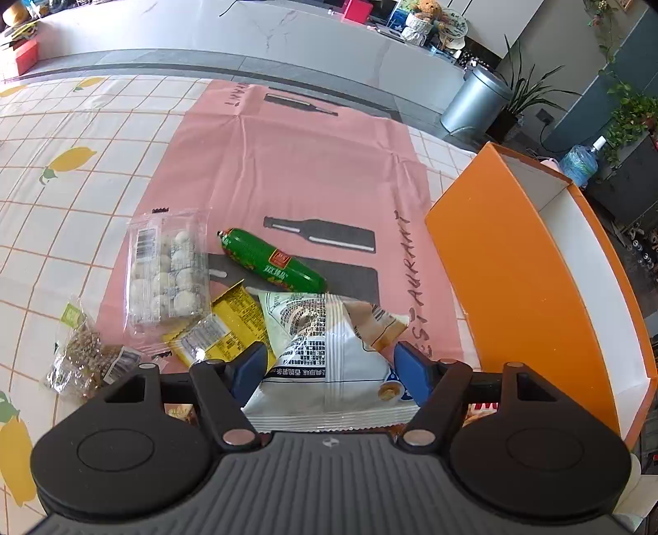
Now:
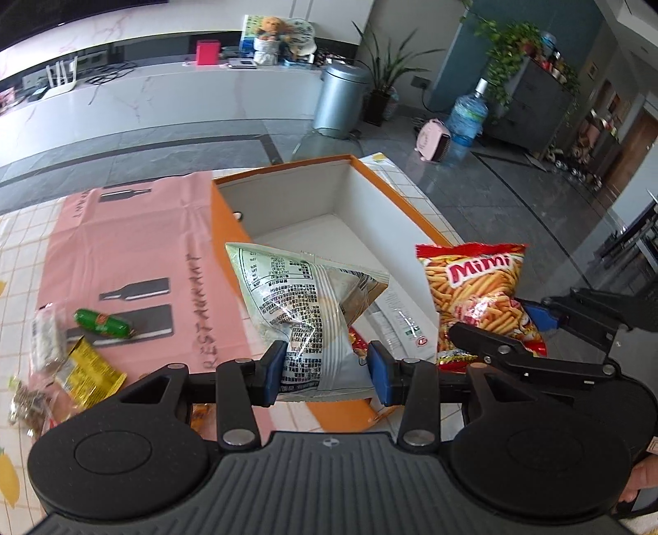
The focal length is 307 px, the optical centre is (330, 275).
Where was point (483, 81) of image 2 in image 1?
[602, 139]
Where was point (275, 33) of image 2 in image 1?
[431, 16]
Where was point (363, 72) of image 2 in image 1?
[505, 87]
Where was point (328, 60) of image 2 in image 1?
[472, 62]
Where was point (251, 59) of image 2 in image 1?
[399, 32]
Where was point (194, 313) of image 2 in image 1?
[408, 293]
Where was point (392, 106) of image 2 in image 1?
[516, 130]
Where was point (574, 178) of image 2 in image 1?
[643, 262]
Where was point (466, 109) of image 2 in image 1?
[580, 160]
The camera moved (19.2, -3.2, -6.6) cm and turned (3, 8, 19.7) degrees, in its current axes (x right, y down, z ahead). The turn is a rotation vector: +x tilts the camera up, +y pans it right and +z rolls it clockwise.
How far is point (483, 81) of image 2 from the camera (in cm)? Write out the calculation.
Same point in image 1: (602, 139)
Lens distortion: too large to triangulate
Depth by eye ≈ 174.9 cm
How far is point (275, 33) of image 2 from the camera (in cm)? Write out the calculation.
Same point in image 1: (431, 16)
Lens distortion: too large to triangulate
Depth by eye ≈ 126.9 cm
